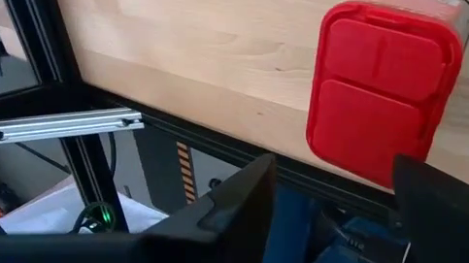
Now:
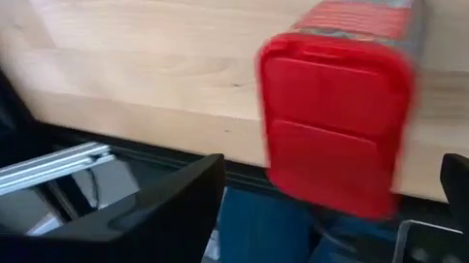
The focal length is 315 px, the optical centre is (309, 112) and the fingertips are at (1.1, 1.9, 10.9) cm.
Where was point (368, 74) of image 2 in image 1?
[425, 41]
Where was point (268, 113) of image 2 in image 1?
[321, 72]
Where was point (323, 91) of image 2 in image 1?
[379, 54]
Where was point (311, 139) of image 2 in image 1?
[357, 99]
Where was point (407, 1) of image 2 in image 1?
[458, 2]
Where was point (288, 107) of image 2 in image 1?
[342, 66]
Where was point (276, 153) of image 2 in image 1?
[319, 112]
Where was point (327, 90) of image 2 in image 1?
[383, 53]
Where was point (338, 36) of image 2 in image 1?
[401, 8]
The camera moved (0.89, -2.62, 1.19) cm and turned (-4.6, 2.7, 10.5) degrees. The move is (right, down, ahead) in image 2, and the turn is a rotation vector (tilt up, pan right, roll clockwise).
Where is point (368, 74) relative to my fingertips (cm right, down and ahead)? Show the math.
Same point in image 1: (425, 41)
Lens distortion: small
Without the rotation = (425, 41) rotated by (4.6, -2.7, -10.5) degrees = (394, -4)
Shift in y = -4 - 74 = -78 px
Pixels from centre = -4 - 112 = -116 px
Depth = (focal length × move down - pixels from centre × move ahead) / shift = (315 × (-2.62) - (-116) × 1.19) / (-78) = (-825.3 - (-138.04)) / (-78) = -687.26 / (-78) = 8.8 cm
Right of the camera = (x - centre x) × depth / focal length = (368 - 309) × 8.8 / 315 = 1.6 cm
Down from the camera = (y - centre y) × depth / focal length = (74 - 112) × 8.8 / 315 = -1.1 cm
From the fingertips = (right, down, depth) - fingertips = (1.6, -1.1, 8.8) - (1.1, 1.9, 10.9) = (0.5, -3.0, -2.1) cm
Between the fingers? no
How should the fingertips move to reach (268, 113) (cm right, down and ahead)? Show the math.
Same point in image 1: (321, 72)
Lens distortion: small
Without the rotation = (321, 72) rotated by (4.6, -2.7, -10.5) degrees = (296, 46)
Shift in y = 46 - 113 = -67 px
Pixels from centre = 46 - 112 = -66 px
Depth = (focal length × move down - pixels from centre × move ahead) / shift = (315 × (-2.62) - (-66) × 1.19) / (-67) = (-825.3 - (-78.54)) / (-67) = -746.76 / (-67) = 11.1 cm
Right of the camera = (x - centre x) × depth / focal length = (268 - 309) × 11.1 / 315 = -1.4 cm
Down from the camera = (y - centre y) × depth / focal length = (113 - 112) × 11.1 / 315 = 0.0 cm
From the fingertips = (right, down, depth) - fingertips = (-1.4, 0.0, 11.1) - (1.1, 1.9, 10.9) = (-2.5, -1.9, 0.2) cm
Between the fingers? maybe
